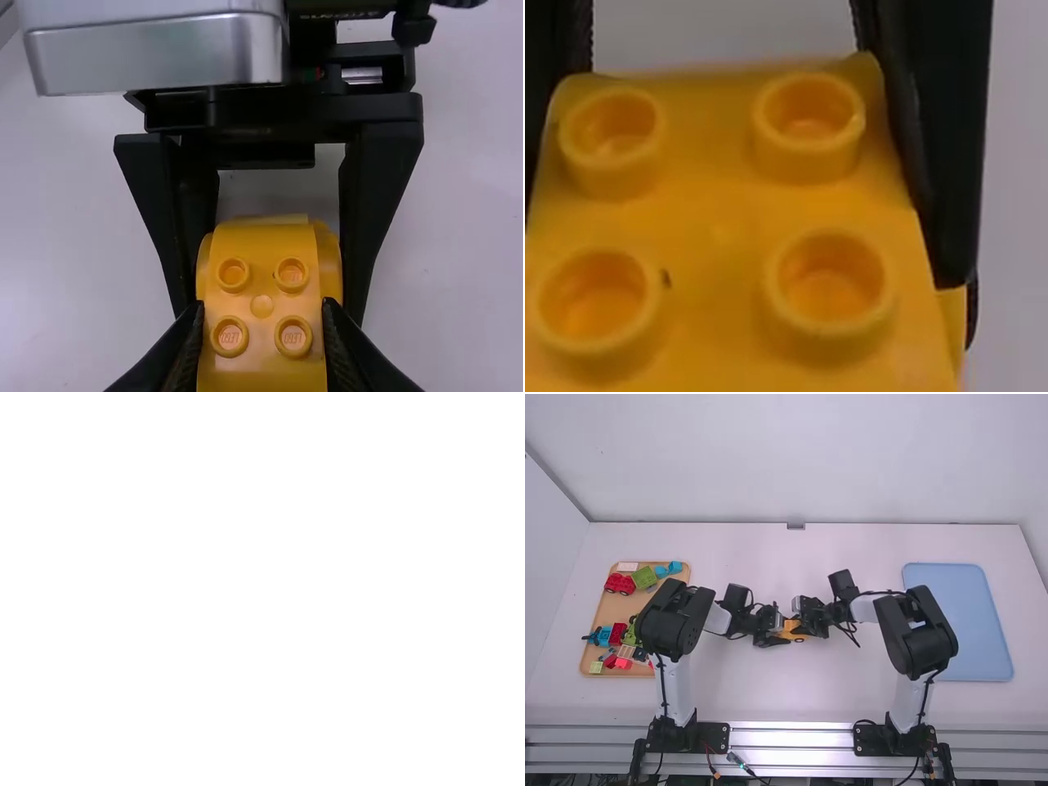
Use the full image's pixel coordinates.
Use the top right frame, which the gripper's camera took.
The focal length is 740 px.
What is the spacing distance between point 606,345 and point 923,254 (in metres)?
0.026

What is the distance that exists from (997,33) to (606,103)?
0.118 metres

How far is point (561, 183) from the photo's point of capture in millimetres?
65

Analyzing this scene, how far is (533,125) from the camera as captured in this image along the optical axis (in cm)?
7.0

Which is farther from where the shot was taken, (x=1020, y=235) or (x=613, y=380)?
(x=1020, y=235)

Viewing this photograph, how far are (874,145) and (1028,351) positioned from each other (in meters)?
0.064

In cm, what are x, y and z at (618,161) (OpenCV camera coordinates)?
(-1.4, -0.3, 6.3)

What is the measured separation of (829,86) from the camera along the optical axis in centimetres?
6.7

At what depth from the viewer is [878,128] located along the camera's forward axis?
6.8 centimetres

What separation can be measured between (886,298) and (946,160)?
14mm

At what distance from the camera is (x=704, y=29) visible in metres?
0.164

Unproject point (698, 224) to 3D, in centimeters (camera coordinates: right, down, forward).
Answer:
(-0.7, 0.2, 6.2)

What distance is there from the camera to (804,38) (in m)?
0.162

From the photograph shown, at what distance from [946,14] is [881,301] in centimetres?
2.3

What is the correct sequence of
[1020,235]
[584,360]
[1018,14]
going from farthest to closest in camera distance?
[1018,14], [1020,235], [584,360]

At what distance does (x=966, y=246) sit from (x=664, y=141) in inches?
1.11

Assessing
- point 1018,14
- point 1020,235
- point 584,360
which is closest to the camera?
point 584,360

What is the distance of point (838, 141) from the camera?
63mm

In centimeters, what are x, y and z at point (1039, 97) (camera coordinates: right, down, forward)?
(5.1, -2.0, 15.0)

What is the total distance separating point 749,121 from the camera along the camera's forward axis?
0.223 feet

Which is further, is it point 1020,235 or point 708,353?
point 1020,235

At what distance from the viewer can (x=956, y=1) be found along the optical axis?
0.058 meters

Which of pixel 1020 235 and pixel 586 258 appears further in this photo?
pixel 1020 235
